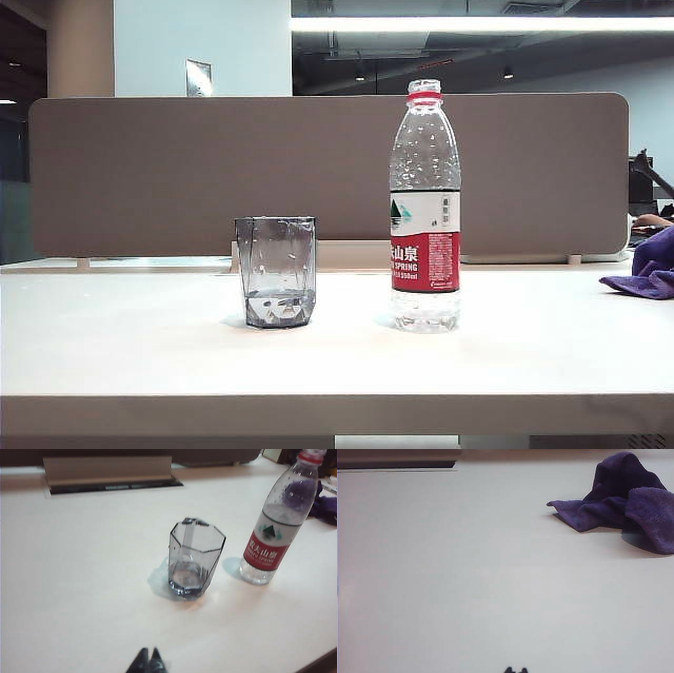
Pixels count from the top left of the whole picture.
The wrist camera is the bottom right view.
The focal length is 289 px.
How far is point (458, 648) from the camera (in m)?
0.248
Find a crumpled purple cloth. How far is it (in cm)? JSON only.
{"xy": [627, 501], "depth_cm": 38.8}
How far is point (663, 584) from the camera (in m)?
0.313
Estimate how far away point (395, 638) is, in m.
0.256
